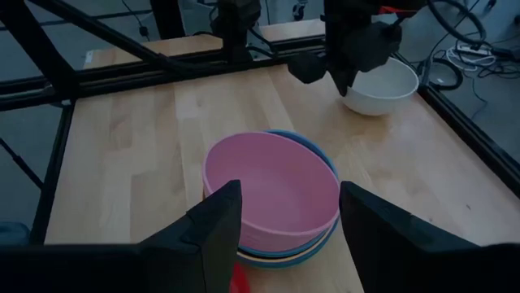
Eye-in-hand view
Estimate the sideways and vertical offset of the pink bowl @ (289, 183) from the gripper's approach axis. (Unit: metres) 0.022 metres right and 0.100 metres down.
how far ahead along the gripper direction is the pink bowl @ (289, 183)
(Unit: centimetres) 19.2 centimetres.
